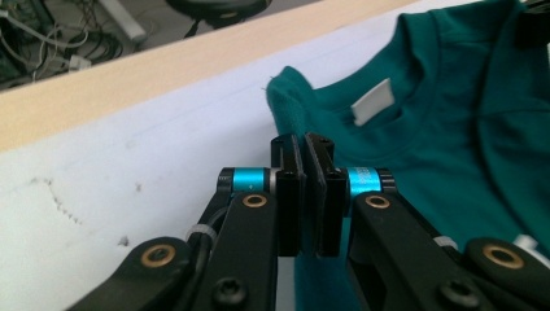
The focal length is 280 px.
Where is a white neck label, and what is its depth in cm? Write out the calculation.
Pixel: (372, 101)
Opposite edges: (354, 116), (391, 89)
Size in the image = sqrt((391 - 354)**2 + (116 - 89)**2) = 46 px
True size ~ 3.4 cm
Depth = focal length * true size / size in the image = 280 * 3.4 / 46 = 20.7 cm
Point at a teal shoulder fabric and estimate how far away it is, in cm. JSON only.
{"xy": [440, 149], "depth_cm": 20.5}
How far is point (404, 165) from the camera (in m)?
0.197
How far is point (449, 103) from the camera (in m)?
0.210
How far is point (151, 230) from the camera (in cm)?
15.8
